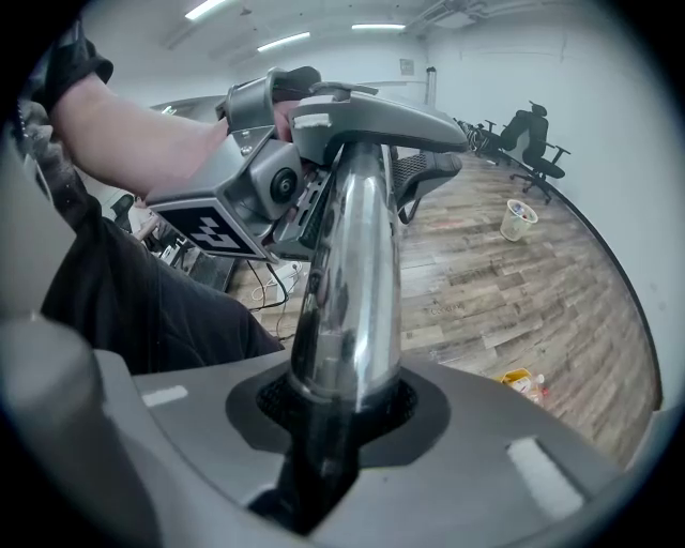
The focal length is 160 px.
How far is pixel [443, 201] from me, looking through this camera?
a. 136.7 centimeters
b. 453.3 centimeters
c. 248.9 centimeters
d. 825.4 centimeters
a. 136.7 centimeters
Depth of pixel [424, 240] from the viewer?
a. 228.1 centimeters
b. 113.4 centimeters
b. 113.4 centimeters
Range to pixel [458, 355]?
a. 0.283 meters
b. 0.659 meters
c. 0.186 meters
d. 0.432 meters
b. 0.659 meters
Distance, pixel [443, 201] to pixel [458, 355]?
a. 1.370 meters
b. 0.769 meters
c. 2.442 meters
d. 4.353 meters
a. 1.370 meters
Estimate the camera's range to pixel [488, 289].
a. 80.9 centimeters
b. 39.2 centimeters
a. 80.9 centimeters
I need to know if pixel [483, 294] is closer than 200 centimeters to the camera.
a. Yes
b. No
a. Yes
